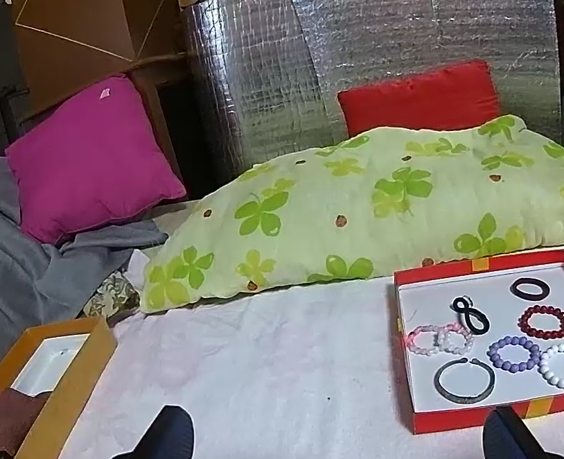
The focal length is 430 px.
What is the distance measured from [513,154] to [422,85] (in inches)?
17.46

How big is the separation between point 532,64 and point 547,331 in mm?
871

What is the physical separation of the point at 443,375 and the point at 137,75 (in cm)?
96.6

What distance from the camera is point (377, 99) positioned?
3.513 ft

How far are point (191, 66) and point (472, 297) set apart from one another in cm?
101.8

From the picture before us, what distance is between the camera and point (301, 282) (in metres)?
0.661

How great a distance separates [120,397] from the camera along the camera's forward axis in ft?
1.731

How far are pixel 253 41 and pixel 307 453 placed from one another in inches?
41.63

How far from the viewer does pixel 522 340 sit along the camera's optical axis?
0.412 m

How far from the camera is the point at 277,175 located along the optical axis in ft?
2.528

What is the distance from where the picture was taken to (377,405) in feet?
1.330

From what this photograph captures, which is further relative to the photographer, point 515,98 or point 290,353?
point 515,98

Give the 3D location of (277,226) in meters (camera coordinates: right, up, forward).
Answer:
(-0.007, 0.005, 0.675)

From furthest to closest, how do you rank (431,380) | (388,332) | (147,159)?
(147,159) > (388,332) > (431,380)

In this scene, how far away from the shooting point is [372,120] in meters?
1.077

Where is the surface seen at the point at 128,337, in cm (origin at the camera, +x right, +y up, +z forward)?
(-26.3, -17.2, 67.0)

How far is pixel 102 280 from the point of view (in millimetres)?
758

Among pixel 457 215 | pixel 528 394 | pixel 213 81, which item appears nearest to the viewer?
pixel 528 394

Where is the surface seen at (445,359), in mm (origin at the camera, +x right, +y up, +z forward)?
(181, -141, 429)

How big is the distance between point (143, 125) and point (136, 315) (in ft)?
1.527

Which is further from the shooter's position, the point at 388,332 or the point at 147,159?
the point at 147,159

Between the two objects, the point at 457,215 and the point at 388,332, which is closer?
the point at 388,332

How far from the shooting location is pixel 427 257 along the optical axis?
615 millimetres
